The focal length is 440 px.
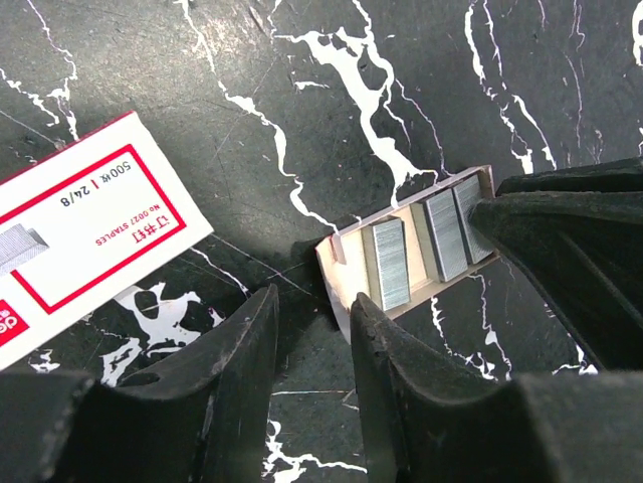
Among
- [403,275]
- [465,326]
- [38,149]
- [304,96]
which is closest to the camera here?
[38,149]

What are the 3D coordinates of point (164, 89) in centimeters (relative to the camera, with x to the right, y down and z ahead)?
(-4.5, -4.3, 12.3)

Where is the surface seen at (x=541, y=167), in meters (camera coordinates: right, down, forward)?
(0.099, -0.033, 0.195)

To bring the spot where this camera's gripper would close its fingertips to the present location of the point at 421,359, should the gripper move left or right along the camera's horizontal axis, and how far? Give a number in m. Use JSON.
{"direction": "right", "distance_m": 0.024}

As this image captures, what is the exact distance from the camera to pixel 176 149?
128 millimetres

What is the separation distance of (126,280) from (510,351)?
179 mm

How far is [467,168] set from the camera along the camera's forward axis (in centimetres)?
17.7

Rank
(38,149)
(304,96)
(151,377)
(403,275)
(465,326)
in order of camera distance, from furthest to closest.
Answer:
(465,326), (403,275), (304,96), (38,149), (151,377)

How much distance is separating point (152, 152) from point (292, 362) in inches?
3.51

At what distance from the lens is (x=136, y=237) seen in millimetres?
118

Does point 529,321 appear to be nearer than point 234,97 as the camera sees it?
No

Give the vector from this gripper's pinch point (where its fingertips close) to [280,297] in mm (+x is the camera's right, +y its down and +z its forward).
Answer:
(-11, 0, 3)

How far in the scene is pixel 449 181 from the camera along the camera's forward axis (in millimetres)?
172

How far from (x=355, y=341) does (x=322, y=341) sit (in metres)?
0.041

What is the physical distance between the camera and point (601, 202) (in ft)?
0.401

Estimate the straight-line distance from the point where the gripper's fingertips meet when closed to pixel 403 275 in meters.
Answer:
0.038

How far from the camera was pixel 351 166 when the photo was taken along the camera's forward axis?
15.4 centimetres

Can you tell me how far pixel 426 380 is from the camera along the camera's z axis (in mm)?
73

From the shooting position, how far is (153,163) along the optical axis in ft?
0.378

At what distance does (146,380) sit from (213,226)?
0.071 metres

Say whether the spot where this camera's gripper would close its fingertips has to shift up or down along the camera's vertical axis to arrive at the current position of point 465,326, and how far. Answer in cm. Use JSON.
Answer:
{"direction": "down", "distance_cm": 1.9}

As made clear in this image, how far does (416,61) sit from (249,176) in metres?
0.074

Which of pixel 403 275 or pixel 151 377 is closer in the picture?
pixel 151 377

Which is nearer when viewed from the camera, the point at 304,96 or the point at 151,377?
the point at 151,377

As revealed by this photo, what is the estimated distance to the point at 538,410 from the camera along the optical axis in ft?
0.104

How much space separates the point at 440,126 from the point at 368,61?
3.9cm

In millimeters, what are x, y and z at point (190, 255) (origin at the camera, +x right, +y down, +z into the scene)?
(-41, 4, 136)
